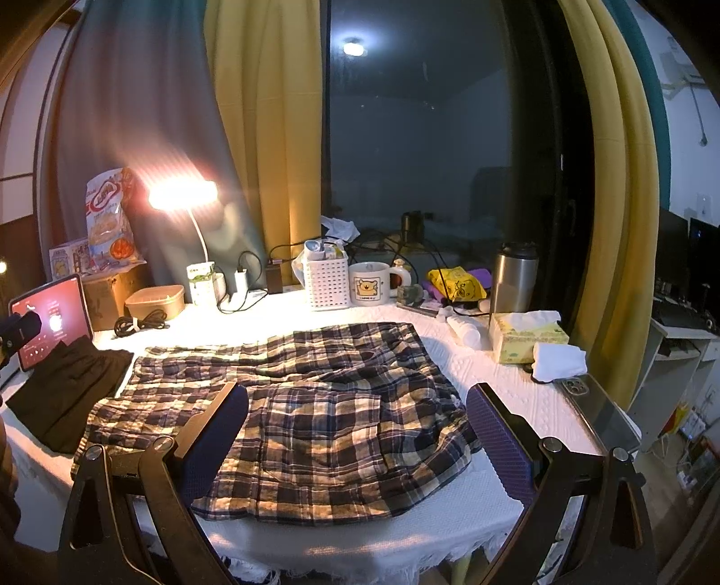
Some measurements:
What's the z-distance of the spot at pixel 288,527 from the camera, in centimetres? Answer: Approx. 18 cm.
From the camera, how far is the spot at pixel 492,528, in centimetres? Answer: Approx. 16 cm.
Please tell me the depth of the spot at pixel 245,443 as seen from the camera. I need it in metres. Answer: Approx. 0.24 m.
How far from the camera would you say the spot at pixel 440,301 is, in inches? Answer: Approx. 23 in.
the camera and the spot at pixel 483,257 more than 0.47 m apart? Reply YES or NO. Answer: YES.
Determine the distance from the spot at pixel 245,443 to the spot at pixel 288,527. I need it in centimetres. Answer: Approx. 10 cm.
